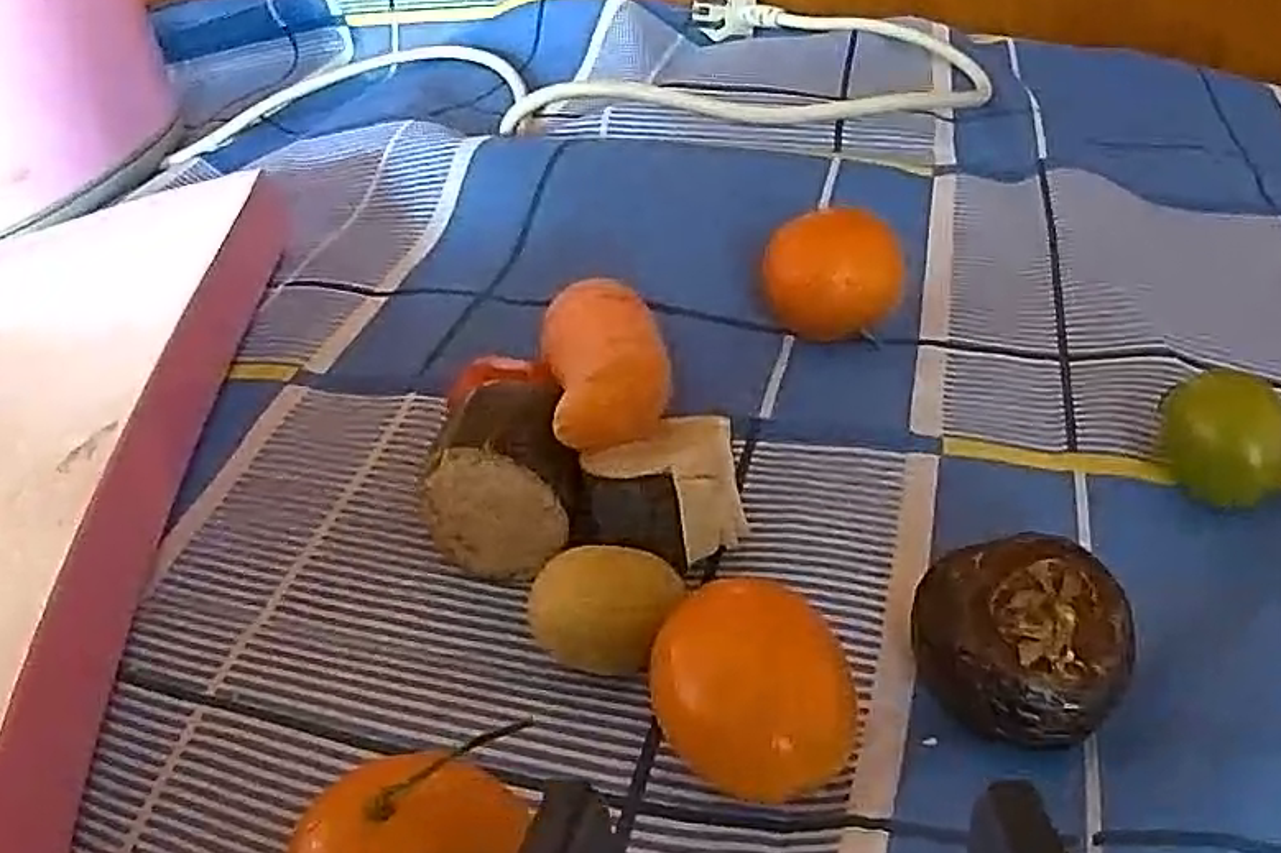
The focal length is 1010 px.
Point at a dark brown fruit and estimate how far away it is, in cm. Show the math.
Position in the image: (1025, 641)
Edge pixels: (913, 642), (1135, 642)
Span in the image = 1135 - 913 = 222 px
Physical span ≈ 4.1 cm
Depth = focal length * physical span / span in the image = 1010 * 4.1 / 222 = 18.7 cm
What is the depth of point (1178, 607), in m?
0.203
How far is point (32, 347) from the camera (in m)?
0.285
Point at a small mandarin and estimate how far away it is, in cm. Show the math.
Position in the image: (831, 272)
Edge pixels: (758, 274), (905, 274)
Span in the image = 905 - 758 = 147 px
Physical span ≈ 3.9 cm
Depth = focal length * physical span / span in the image = 1010 * 3.9 / 147 = 26.8 cm
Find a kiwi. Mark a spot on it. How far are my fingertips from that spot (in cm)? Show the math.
Where the fingertips would meet: at (795, 811), depth ≈ 12.9 cm
Kiwi: at (605, 608), depth ≈ 18.2 cm
Ahead = object depth - fingertip depth = 18.2 - 12.9 = 5.3 cm
Right of the fingertips ≈ -3.4 cm
Down from the fingertips ≈ -2.3 cm
Total distance = sqrt(ahead^2 + right^2 + down^2) = sqrt(5.3^2 + (-3.4)^2 + (-2.3)^2) = 6.7 cm
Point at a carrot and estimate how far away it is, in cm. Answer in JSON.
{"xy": [614, 362], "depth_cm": 19.8}
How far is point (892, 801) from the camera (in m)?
0.170
